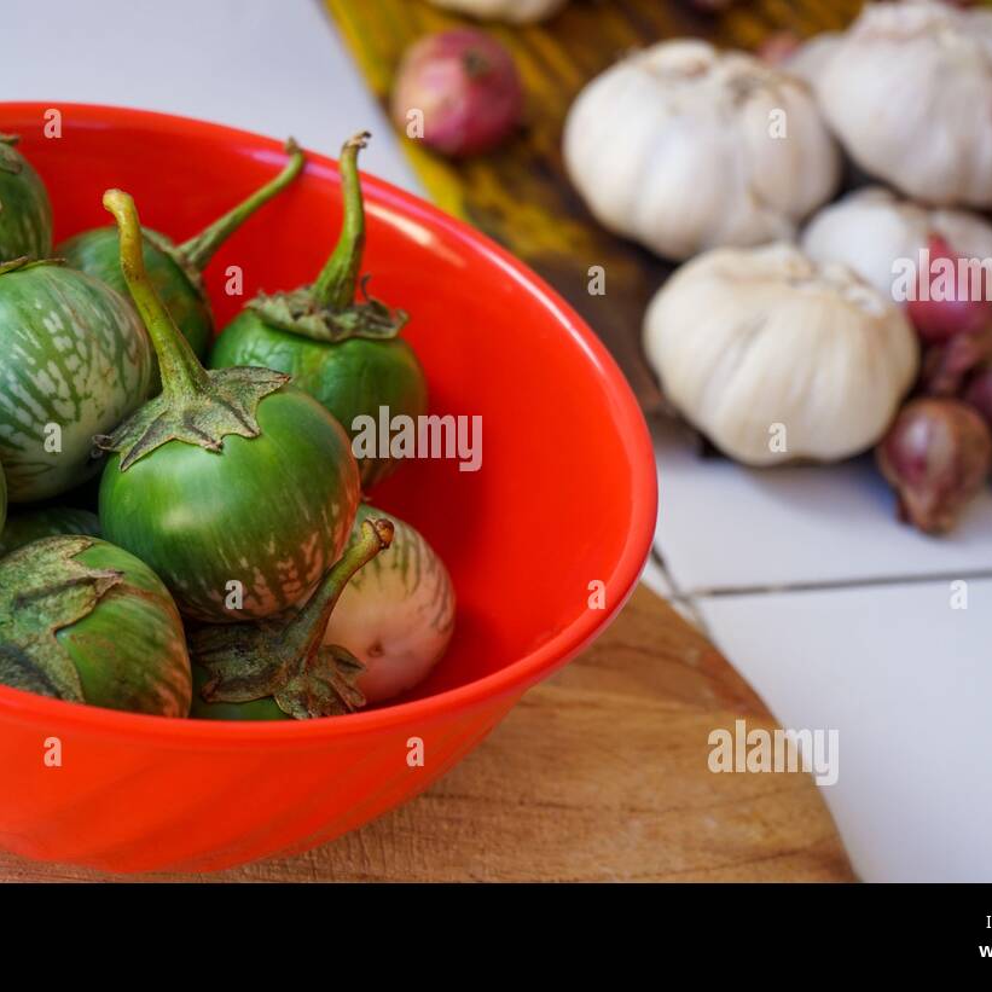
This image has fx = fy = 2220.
Query: How far away from the viewer does the eggplant calyx located at <180, 367> sit?
Result: 408 millimeters
Query: Report the depth value at the green eggplant located at <222, 473>.
Result: 401 millimeters
Query: From this photo, how wide is the eggplant calyx located at <180, 367>?
Result: 37 millimeters
Query: How wide is the green eggplant located at <222, 473>, for grasping purposes?
Result: 47 millimeters
Query: What's the physical length of the eggplant calyx located at <180, 367>?
Result: 52 millimeters
